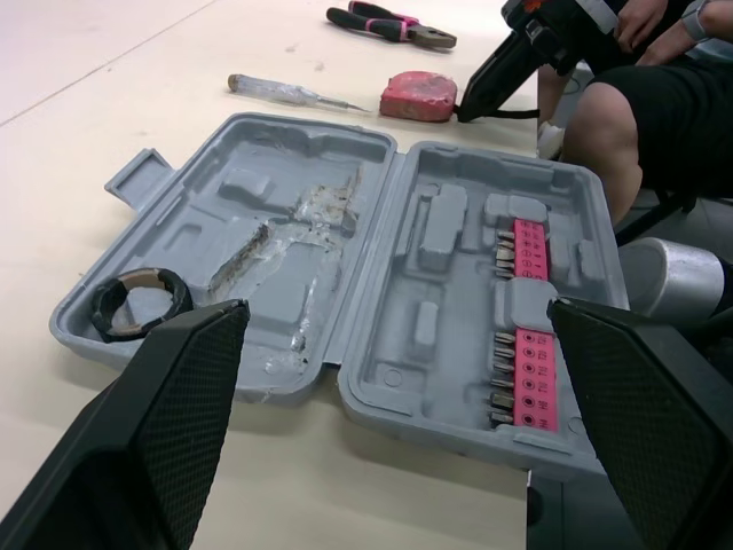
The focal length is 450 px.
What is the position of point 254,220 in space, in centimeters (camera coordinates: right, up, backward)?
(-6.1, 3.2, -25.2)

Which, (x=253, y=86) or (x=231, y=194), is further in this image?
(x=253, y=86)

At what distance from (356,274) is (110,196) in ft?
0.555

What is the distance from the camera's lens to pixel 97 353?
183mm

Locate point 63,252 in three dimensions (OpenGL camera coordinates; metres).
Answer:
(-0.162, 0.014, -0.243)

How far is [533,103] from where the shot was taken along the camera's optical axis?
39.8 cm

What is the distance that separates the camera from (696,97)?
2.574 feet

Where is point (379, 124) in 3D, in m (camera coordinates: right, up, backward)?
(0.013, 0.121, -0.355)

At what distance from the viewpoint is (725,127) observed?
804 millimetres

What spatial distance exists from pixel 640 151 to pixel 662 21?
1.471 ft

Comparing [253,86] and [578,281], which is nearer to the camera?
[578,281]

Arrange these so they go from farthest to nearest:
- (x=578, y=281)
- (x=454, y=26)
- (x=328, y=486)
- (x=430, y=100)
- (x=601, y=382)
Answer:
(x=454, y=26) → (x=430, y=100) → (x=578, y=281) → (x=328, y=486) → (x=601, y=382)

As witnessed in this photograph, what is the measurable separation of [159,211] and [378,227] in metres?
0.119

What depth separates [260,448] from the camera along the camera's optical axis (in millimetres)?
173

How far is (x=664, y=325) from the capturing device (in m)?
0.075

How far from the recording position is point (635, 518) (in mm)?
73

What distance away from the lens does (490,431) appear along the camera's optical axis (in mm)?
176

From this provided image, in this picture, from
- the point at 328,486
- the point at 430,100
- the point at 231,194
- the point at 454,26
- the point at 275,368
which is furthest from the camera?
the point at 454,26

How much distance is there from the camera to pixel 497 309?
0.210 m

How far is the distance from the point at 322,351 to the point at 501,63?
0.261 m

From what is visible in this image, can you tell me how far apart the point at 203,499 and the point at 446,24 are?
1.902ft

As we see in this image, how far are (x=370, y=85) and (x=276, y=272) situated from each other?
25.2 cm
